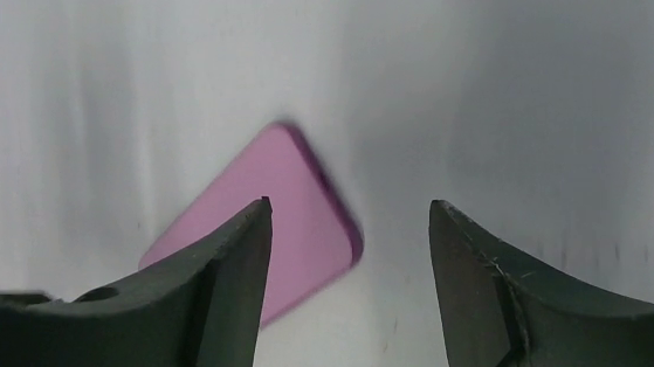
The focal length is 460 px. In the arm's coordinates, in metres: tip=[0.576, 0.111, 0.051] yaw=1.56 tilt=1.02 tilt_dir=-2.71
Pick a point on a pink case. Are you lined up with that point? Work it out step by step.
Pink case: pixel (316, 247)
Going straight down, the gripper lands at: (395, 200)
Error right in the picture ≈ -0.036 m
Error up in the picture ≈ -0.021 m
Picture right, in the arm's axes = (cos(yaw), sin(yaw)) = (cos(1.56), sin(1.56)) = (0.011, 1.000)
Picture up, in the arm's axes = (-sin(yaw), cos(yaw)) = (-1.000, 0.011)
Move = error right × picture right + error up × picture up = -0.036 × (0.011, 1.000) + (-0.021) × (-1.000, 0.011) = (0.021, -0.036) m
Goal = tip + move = (0.576, 0.111) + (0.021, -0.036) = (0.597, 0.075) m
Distance to move = √(0.021² + (-0.036)²) = 0.042 m
Lined up (within 0.02 m)? 0.042 ≥ 0.02, so no
